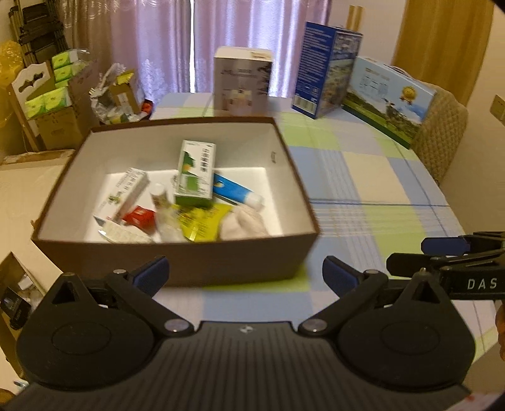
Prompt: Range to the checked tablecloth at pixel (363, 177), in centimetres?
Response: The checked tablecloth at pixel (363, 177) sits 48.0 centimetres from the camera.

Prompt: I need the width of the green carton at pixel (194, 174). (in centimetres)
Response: A gripper closing on the green carton at pixel (194, 174) needs an opening of about 5.4 centimetres.

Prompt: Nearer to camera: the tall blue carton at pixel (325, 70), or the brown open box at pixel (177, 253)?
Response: When the tall blue carton at pixel (325, 70) and the brown open box at pixel (177, 253) are compared by distance to the camera, the closer is the brown open box.

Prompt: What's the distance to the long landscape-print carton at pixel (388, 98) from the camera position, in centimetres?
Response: The distance between the lens and the long landscape-print carton at pixel (388, 98) is 56.2 centimetres.

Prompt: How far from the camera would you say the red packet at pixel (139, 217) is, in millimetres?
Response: The red packet at pixel (139, 217) has a depth from the camera of 329 millimetres.

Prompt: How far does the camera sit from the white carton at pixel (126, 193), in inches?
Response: The white carton at pixel (126, 193) appears at a camera distance of 14.1 inches.

